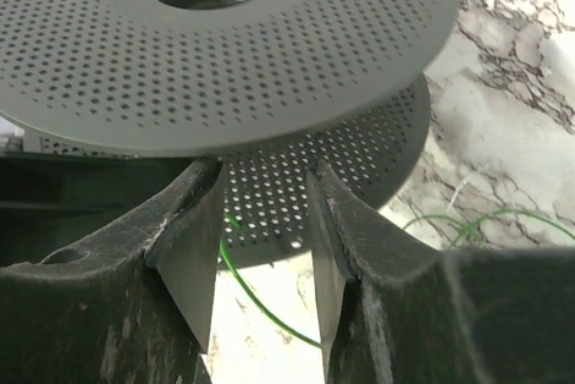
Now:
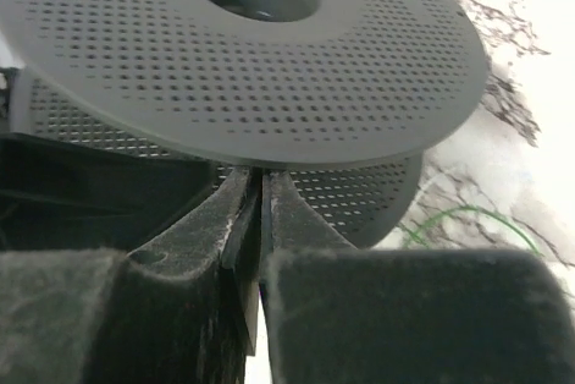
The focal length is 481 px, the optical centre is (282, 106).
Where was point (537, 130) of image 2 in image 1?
[574, 115]
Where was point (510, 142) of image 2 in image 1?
[545, 131]
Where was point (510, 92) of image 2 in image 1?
[540, 76]
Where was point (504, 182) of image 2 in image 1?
[543, 176]
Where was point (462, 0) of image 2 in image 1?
out of view
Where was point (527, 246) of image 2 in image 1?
out of view
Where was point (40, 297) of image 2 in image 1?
on the gripper
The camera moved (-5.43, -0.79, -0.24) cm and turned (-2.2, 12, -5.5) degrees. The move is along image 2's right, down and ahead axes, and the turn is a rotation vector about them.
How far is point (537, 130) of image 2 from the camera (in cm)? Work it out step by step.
Match in image 1: (574, 115)
Lens distortion: small
Without the rotation = (574, 115) rotated by (2.2, -12, 5.5) degrees = (449, 117)
Shift in x = 449 - 537 = -88 px
Pixels from centre = 449 - 282 = 167 px
Depth = (focal length × move right - pixels from centre × move ahead) / shift = (481 × (-5.43) - 167 × (-0.24)) / (-88) = (-2611.83 - (-40.08)) / (-88) = -2571.75 / (-88) = 29.2 cm
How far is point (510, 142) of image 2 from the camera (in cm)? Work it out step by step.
Match in image 1: (545, 131)
Lens distortion: small
Without the rotation = (545, 131) rotated by (2.2, -12, 5.5) degrees = (423, 130)
Shift in x = 423 - 510 = -87 px
Pixels from centre = 423 - 282 = 141 px
Depth = (focal length × move right - pixels from centre × move ahead) / shift = (481 × (-5.43) - 141 × (-0.24)) / (-87) = (-2611.83 - (-33.84)) / (-87) = -2577.99 / (-87) = 29.6 cm
